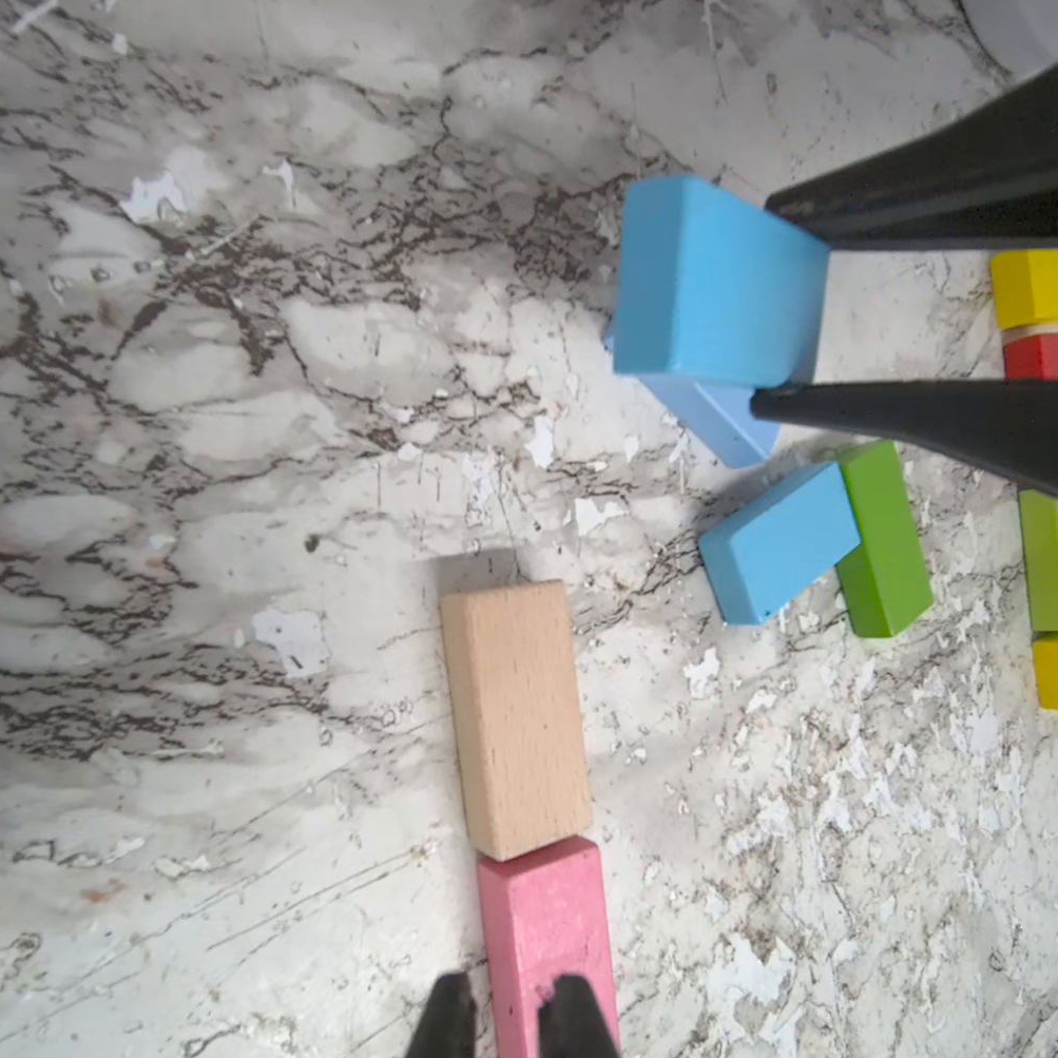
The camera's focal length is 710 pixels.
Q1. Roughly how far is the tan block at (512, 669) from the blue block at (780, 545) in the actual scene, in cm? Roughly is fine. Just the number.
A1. 10

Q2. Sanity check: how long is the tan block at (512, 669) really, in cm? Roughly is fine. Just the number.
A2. 6

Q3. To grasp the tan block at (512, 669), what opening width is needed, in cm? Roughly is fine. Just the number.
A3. 3

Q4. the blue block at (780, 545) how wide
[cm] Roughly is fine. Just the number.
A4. 3

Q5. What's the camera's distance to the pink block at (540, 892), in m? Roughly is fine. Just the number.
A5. 0.17

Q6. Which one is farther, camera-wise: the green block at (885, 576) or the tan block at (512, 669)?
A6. green block

